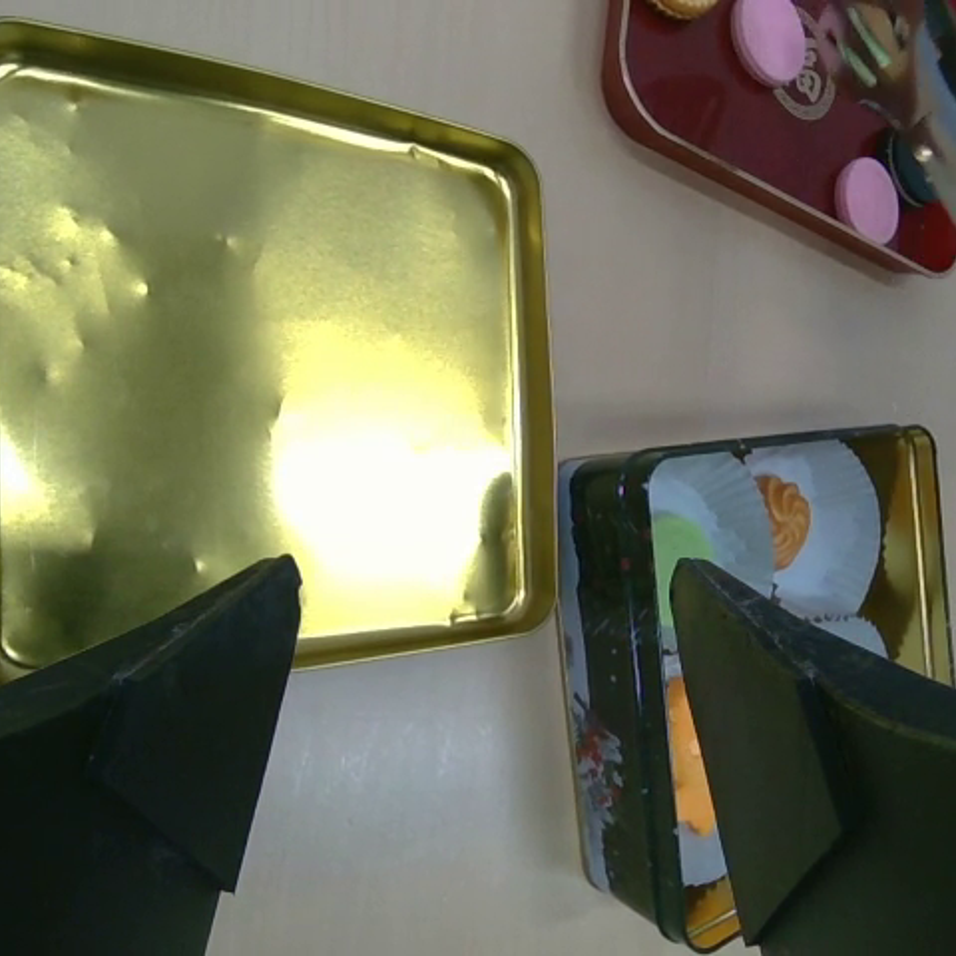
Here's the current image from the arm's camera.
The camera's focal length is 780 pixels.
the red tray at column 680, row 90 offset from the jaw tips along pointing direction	25.5 cm
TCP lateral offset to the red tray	right 7.7 cm
